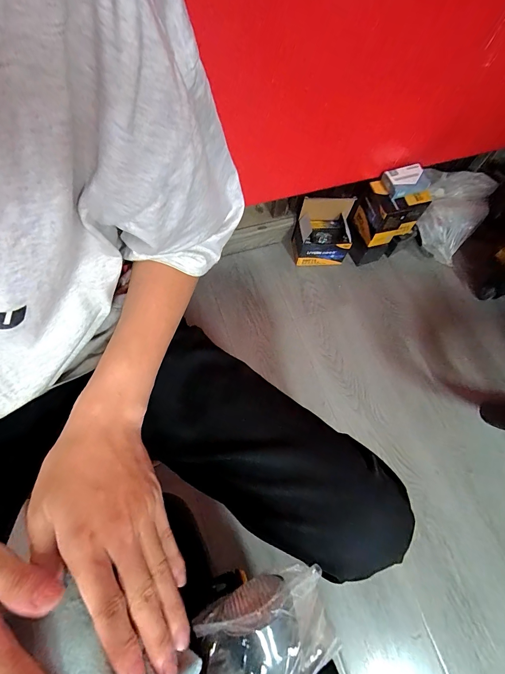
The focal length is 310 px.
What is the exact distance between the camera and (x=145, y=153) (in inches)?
6.76

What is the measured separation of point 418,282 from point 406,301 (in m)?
0.074

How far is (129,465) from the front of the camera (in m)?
0.242

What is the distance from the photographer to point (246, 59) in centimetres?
42.0

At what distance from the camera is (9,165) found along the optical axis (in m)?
0.150

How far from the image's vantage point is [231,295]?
0.954m

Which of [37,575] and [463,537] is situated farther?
[463,537]

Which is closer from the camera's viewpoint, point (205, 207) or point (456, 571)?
point (205, 207)

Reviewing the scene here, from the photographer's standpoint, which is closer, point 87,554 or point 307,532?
point 87,554

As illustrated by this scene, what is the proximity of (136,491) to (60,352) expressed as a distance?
14.5cm

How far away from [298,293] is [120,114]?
33.33 inches

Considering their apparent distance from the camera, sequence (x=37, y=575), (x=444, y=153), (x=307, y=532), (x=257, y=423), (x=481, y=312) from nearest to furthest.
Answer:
(x=37, y=575) → (x=307, y=532) → (x=257, y=423) → (x=444, y=153) → (x=481, y=312)

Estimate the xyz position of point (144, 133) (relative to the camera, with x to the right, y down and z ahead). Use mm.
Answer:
(-56, -106, 163)

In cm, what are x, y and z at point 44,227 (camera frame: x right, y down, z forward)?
(-12.5, -6.6, 18.9)

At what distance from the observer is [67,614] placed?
0.651ft

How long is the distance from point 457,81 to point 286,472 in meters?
0.766

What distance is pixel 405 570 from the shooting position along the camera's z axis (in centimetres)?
71.9

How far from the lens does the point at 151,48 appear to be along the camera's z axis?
14.5cm

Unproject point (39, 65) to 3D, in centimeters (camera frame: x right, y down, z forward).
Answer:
(-8.4, -10.7, 12.4)

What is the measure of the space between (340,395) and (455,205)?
65.5cm

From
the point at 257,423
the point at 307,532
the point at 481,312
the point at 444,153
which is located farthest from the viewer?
the point at 481,312

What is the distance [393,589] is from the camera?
0.705 metres

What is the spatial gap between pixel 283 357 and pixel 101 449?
705 mm
